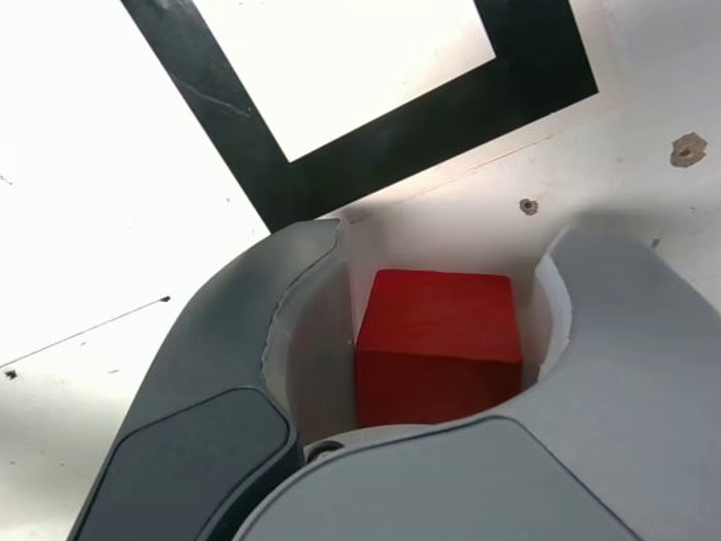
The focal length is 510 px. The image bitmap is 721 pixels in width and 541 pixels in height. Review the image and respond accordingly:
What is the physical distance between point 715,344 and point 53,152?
17.9 centimetres

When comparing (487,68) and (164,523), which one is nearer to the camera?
(164,523)

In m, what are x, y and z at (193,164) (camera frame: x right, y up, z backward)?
(-0.050, 0.032, -0.153)

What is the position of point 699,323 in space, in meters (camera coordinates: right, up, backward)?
(0.050, -0.008, -0.077)

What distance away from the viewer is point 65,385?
221 millimetres

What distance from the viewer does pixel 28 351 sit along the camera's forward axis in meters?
0.213

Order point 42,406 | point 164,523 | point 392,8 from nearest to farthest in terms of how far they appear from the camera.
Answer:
1. point 164,523
2. point 392,8
3. point 42,406

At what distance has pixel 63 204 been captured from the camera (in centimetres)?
17.0

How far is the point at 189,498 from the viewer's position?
62 millimetres

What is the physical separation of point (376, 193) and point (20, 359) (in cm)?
17.9

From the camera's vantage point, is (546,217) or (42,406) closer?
(546,217)

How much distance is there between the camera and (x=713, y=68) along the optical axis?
4.56 inches

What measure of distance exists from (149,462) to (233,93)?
104 mm

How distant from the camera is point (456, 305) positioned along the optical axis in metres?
0.136

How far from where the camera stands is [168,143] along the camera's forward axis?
0.495 feet

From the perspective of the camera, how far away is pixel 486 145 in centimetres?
13.4

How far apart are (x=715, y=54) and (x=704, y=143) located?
20 mm

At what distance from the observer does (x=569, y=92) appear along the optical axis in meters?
0.124

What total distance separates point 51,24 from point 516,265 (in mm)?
148

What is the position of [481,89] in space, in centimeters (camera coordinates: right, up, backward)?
(3.0, 4.5, -12.7)

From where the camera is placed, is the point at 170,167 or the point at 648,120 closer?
the point at 648,120

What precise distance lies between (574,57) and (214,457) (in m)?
0.114

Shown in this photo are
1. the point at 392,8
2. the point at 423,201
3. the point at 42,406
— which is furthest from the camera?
the point at 42,406
